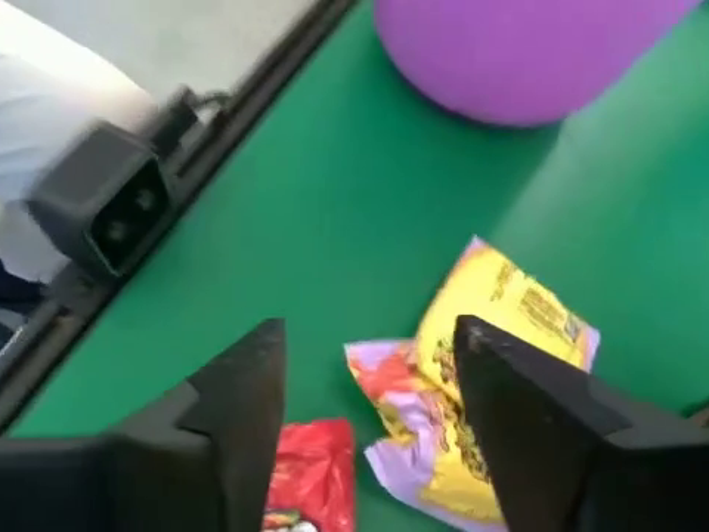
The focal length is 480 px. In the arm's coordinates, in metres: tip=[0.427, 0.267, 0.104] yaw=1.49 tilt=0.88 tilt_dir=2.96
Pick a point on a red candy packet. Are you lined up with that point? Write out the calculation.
Red candy packet: pixel (312, 497)
Where the gripper would land, going straight down: (322, 424)
Gap right in the picture ≈ -0.004 m
Gap up in the picture ≈ -0.026 m
Picture right, in the arm's axes = (cos(yaw), sin(yaw)) = (cos(1.49), sin(1.49)) = (0.081, 0.997)
Picture up, in the arm's axes = (-sin(yaw), cos(yaw)) = (-0.997, 0.081)
Move = gap right * picture right + gap up * picture up = -0.004 * (0.081, 0.997) + (-0.026) * (-0.997, 0.081) = (0.026, -0.006) m
Goal = tip + move = (0.427, 0.267) + (0.026, -0.006) = (0.453, 0.261) m
Length of the move = sqrt(0.026^2 + (-0.006)^2) = 0.027 m
Lined up (within 0.02 m)? 0.027 >= 0.02, so no
